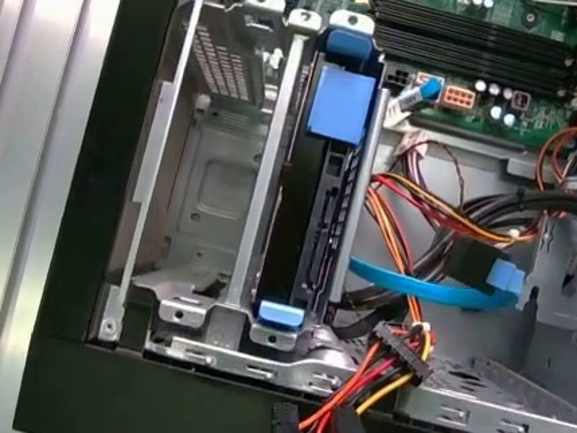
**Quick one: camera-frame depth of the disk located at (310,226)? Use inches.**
About 8.1 in.

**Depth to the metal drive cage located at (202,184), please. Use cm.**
I'd estimate 35.6 cm.

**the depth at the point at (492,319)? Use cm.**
Roughly 35.7 cm.

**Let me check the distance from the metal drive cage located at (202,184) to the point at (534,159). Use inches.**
Straight line: 8.8 in.

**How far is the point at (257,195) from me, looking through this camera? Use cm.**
Its depth is about 20.5 cm.

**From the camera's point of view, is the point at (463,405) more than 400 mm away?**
no

